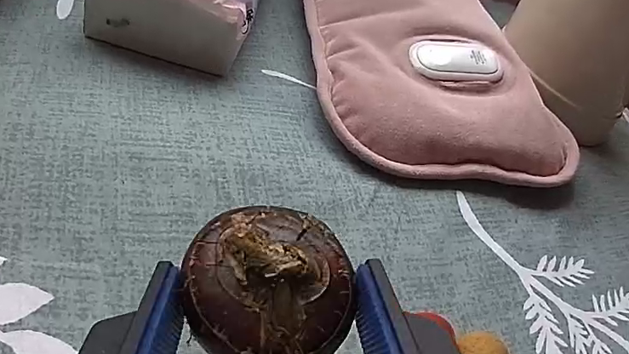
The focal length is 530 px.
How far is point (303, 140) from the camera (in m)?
0.269
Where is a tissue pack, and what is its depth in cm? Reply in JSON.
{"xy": [196, 14], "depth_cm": 27.8}
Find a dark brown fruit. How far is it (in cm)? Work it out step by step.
Pixel: (266, 276)
Endpoints: (184, 295), (352, 291)
Size in pixels = √((352 − 184)² + (295 − 291)²) = 168 px
Real size ≈ 3.7 cm
Distance = focal length × real size / size in pixels = 530 × 3.7 / 168 = 11.7 cm
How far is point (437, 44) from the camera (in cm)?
31.6
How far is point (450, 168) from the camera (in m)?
0.267
